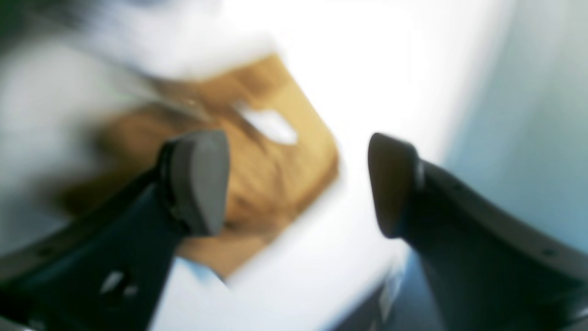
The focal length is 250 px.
**Question:** what depth is pixel (393, 96) at
(Unit: cm) Just the number.
**Answer:** 41.3

**Question:** what depth is pixel (352, 265) at
(Unit: cm) Just the number.
**Answer:** 61.7

**Question:** what depth is pixel (77, 112) at
(Unit: cm) Just the number.
**Answer:** 16.7

